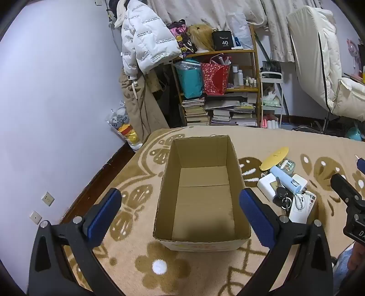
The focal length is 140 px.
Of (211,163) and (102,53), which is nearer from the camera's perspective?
(211,163)

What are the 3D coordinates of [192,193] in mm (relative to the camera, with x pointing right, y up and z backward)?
(30, -112, -344)

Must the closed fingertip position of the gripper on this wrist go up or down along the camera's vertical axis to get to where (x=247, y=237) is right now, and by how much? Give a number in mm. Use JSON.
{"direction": "down", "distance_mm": 91}

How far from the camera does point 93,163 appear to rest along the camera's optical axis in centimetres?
105.5

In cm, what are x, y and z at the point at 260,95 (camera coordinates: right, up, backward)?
(63.9, 42.2, -93.3)

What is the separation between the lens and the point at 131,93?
1025mm

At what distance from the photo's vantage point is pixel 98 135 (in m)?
1.072

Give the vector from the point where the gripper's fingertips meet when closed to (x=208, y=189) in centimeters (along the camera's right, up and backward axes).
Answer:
(7.2, -7.0, -21.3)

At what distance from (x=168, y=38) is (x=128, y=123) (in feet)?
2.568

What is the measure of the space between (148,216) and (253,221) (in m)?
0.307

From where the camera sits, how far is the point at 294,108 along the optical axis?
107.0 centimetres

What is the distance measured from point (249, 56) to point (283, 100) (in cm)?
54.5

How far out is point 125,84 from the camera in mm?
1017

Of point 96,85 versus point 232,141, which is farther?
point 96,85

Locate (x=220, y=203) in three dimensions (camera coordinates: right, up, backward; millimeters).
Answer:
(94, -129, -305)

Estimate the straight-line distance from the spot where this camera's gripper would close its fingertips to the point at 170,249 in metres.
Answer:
0.199

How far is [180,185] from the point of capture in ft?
1.210

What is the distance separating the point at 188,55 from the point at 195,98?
36.9cm

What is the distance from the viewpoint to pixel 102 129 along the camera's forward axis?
1106mm

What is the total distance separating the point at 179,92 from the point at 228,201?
3.350 feet

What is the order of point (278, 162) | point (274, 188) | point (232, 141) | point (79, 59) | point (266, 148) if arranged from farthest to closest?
point (79, 59), point (232, 141), point (266, 148), point (278, 162), point (274, 188)

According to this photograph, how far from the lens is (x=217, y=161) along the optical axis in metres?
0.384

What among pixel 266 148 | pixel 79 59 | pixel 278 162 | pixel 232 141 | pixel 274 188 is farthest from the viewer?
pixel 79 59

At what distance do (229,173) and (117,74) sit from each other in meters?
1.356

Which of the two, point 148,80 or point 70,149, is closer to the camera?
point 70,149

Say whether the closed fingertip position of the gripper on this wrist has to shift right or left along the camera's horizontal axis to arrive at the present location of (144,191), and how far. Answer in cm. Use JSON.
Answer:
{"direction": "left", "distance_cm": 10.7}

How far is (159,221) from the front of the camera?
0.211m
